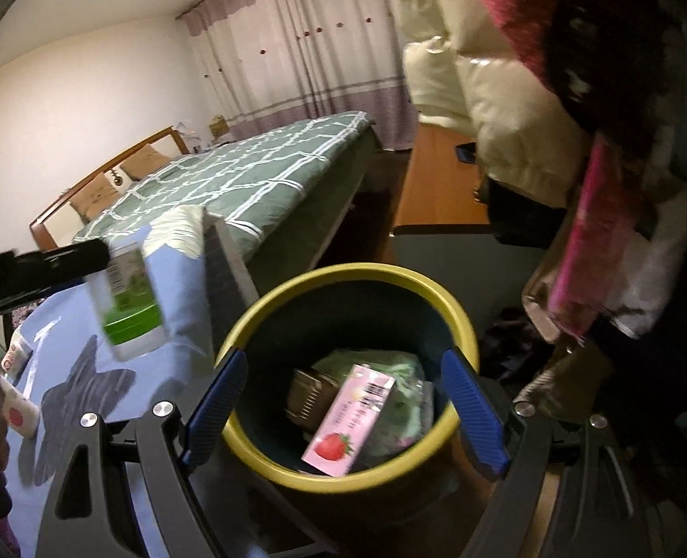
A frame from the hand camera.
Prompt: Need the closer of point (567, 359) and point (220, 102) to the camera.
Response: point (567, 359)

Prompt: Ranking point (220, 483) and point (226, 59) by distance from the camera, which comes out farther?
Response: point (226, 59)

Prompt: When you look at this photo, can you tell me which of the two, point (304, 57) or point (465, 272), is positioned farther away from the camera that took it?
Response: point (304, 57)

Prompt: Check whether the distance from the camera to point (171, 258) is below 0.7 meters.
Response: yes

